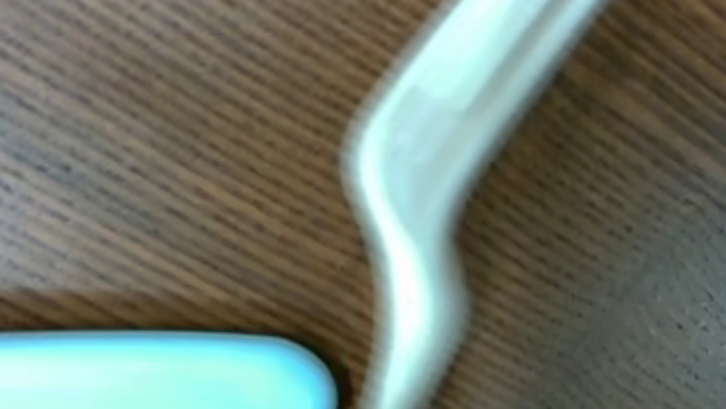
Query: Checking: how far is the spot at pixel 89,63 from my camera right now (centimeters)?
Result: Approximately 8.7 cm.
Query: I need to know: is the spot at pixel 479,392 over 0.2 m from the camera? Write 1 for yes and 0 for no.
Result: 0
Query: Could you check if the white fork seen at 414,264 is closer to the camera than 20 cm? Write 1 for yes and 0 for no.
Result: 1
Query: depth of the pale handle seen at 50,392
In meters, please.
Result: Its depth is about 0.095 m.
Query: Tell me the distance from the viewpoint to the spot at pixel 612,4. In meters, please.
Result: Approximately 0.083 m.
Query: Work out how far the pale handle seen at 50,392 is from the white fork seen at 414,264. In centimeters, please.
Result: About 5.7 cm apart.
